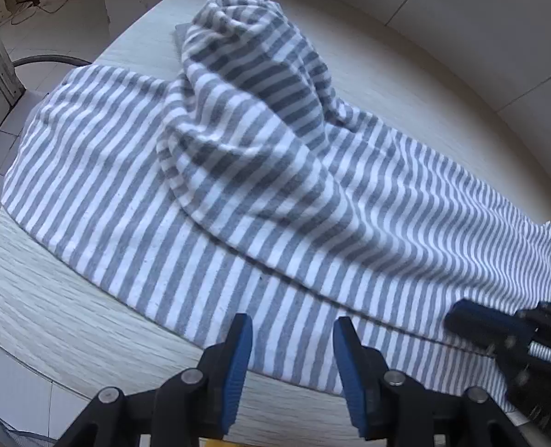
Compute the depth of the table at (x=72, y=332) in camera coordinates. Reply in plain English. That's 11.1 centimeters.
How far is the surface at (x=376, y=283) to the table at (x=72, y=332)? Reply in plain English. 17.8 centimeters or so.
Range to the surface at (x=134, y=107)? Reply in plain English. Looks like 14.9 centimeters.
